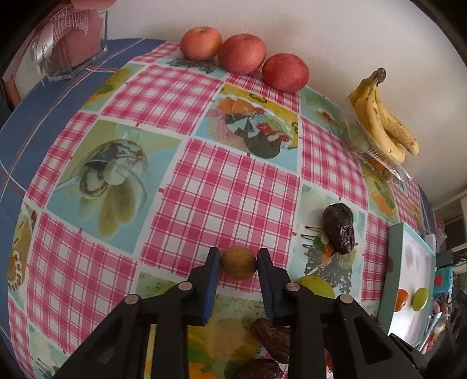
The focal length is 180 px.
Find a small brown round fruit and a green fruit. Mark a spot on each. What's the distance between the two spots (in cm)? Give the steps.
Small brown round fruit: at (237, 259), depth ≈ 11.6 cm
Green fruit: at (320, 287), depth ≈ 11.9 cm
Gap across the image ≈ 7.1 cm
Depth gap = 11.9 - 11.6 = 0.3 cm
Distance = √(gap across the image² + depth gap²) = √(7.1² + 0.3²) = 7.1 cm
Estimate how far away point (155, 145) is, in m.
0.151
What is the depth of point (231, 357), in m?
0.109
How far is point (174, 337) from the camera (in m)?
0.047
